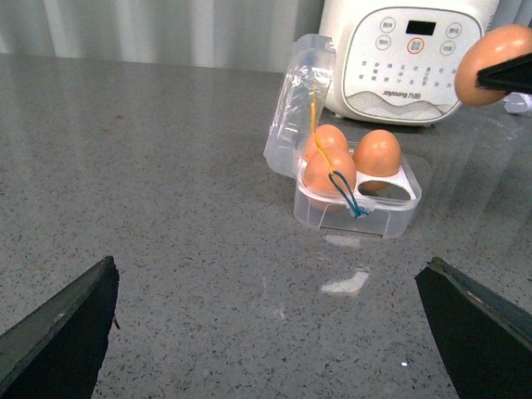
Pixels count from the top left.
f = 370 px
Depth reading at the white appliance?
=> Roughly 17.0 inches.
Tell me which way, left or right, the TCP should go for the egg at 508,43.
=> Right.
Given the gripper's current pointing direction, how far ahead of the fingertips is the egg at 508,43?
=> Roughly 7.3 inches.
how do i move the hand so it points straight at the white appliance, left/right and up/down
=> Right: 7.5 inches, then up: 1.0 inches.
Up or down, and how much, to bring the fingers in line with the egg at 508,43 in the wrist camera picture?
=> Up: 1.3 inches.
